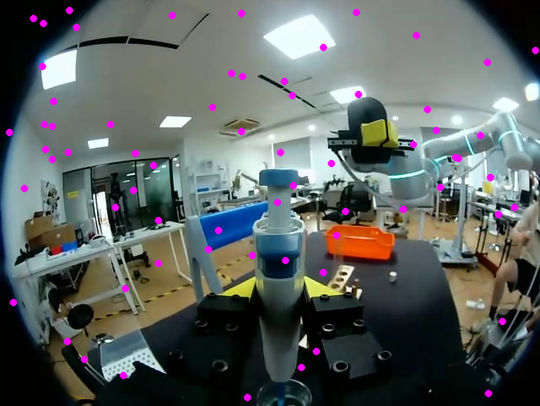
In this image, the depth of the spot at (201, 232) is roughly 0.31 metres.
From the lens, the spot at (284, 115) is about 3.87 metres away.
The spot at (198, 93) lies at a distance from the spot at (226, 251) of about 2.68 metres.
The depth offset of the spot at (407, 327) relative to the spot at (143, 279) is -1.56 metres.
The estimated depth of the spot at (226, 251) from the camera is 2.87 metres.
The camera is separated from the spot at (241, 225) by 0.38 metres.
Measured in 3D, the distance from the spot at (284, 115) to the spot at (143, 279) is 4.30 metres.
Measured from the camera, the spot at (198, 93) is 2.21 metres away.
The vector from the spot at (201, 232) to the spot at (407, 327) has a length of 0.48 metres.
